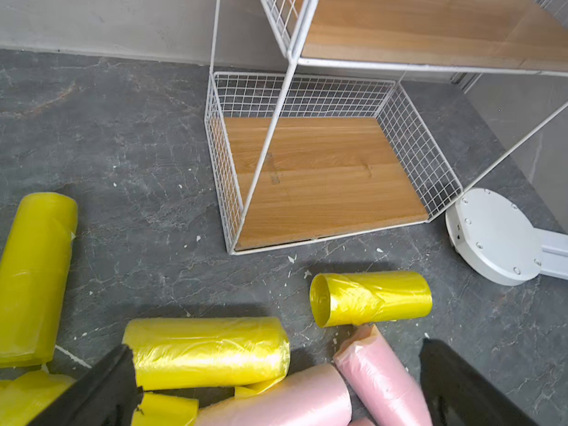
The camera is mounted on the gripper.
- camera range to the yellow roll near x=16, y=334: 233 millimeters.
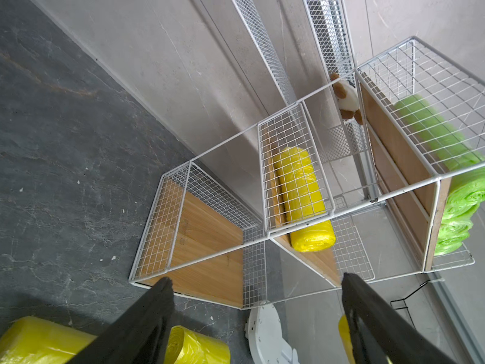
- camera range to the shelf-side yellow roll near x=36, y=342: 181 millimeters.
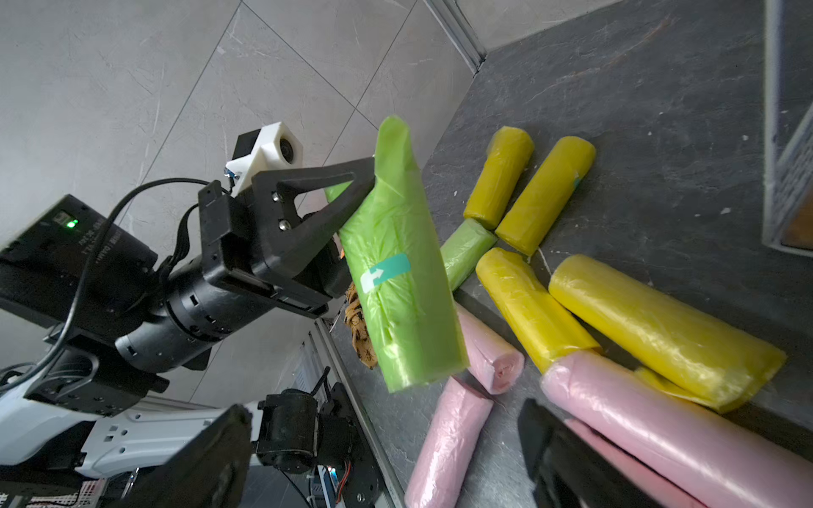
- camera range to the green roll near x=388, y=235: 145 millimeters.
